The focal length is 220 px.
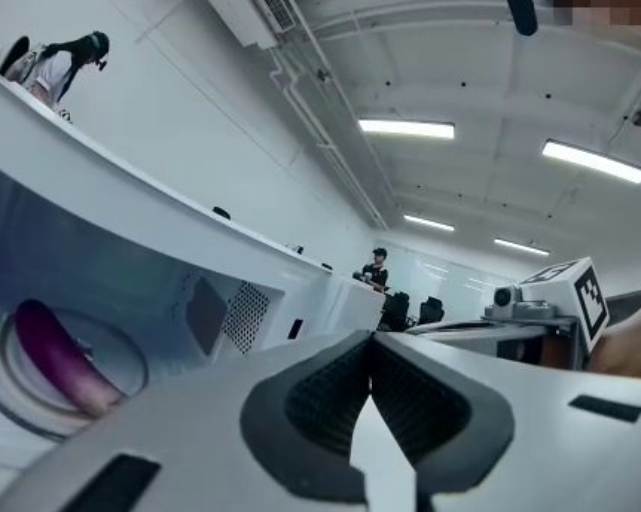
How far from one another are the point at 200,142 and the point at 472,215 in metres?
5.493

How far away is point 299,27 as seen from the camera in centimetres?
189.8

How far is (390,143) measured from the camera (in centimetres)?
371.3

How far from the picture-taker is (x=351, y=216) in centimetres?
539.4

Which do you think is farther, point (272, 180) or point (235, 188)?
point (272, 180)

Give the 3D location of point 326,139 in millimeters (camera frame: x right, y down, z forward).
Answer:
(40, -1790, 3195)

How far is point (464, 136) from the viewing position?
2.641 metres

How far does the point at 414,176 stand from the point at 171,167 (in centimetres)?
438.4

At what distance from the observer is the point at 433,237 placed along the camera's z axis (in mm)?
5330

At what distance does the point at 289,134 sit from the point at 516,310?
3793 millimetres

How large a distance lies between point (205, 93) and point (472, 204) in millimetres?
5238

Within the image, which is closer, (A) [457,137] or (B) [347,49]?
(B) [347,49]

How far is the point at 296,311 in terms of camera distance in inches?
8.95

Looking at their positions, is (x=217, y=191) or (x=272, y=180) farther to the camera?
(x=272, y=180)

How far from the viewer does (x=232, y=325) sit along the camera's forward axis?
249 mm

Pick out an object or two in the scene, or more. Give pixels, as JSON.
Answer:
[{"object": "purple eggplant", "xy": [58, 356]}]

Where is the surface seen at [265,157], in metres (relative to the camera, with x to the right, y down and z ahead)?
(-0.856, -1.436, 3.167)

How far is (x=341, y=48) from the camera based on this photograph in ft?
7.351
